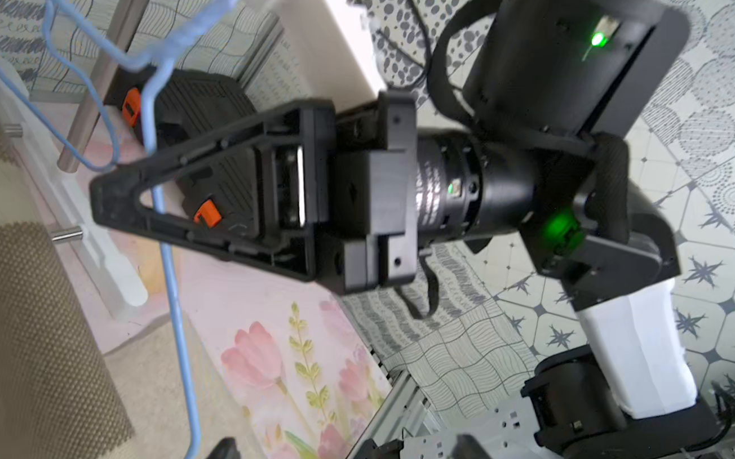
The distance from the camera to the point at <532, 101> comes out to 16.5 centimeters.
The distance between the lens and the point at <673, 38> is 15.7 centimeters.
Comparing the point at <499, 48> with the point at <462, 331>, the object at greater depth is the point at <462, 331>.
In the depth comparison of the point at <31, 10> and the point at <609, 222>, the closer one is the point at <609, 222>.
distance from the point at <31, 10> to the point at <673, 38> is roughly 69.9 centimeters
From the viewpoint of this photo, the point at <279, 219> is 14.8 centimeters away.
